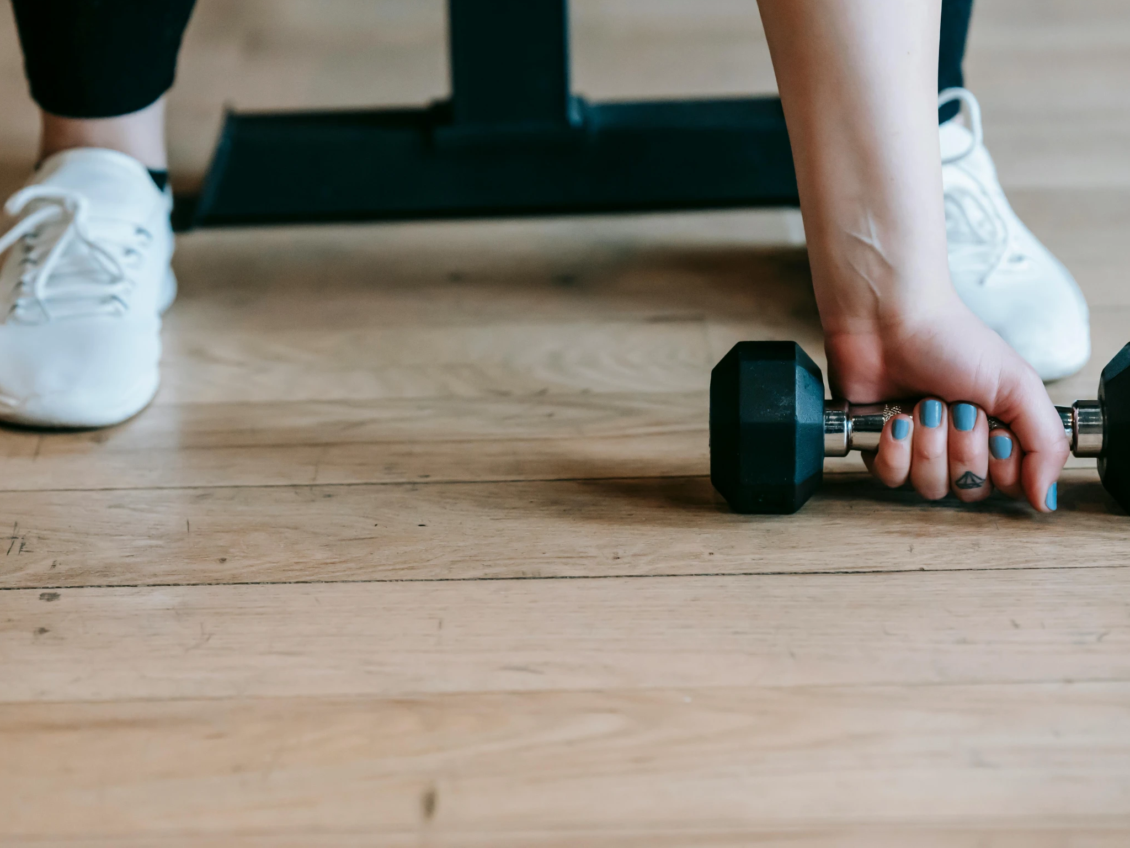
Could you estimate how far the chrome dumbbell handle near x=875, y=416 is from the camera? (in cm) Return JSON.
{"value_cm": 82.3}

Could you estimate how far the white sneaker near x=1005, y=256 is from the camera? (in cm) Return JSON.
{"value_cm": 97.8}

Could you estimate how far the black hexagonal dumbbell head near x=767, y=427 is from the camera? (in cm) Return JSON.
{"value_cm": 79.9}

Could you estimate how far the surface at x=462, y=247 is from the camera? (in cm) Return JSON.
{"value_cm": 112.8}

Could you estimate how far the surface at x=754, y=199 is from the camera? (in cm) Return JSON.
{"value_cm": 115.9}

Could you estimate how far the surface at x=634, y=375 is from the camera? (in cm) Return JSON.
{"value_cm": 97.4}

